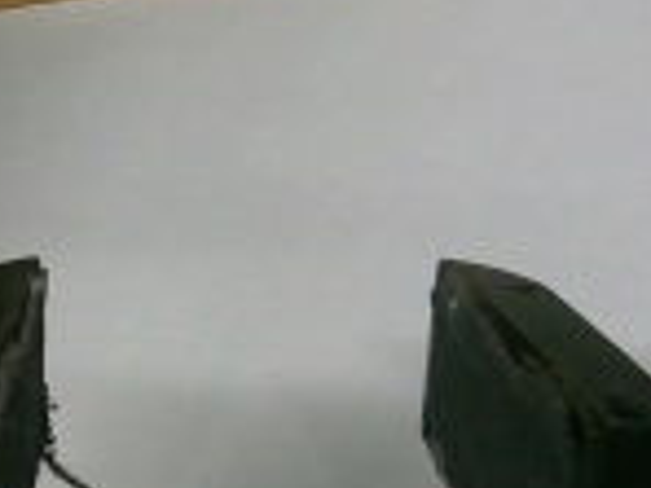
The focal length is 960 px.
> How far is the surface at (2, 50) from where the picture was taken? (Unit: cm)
22.0
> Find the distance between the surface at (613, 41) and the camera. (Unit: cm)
17.1
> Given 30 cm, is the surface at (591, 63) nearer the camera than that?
yes
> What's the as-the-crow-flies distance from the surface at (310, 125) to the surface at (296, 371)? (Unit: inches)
2.1
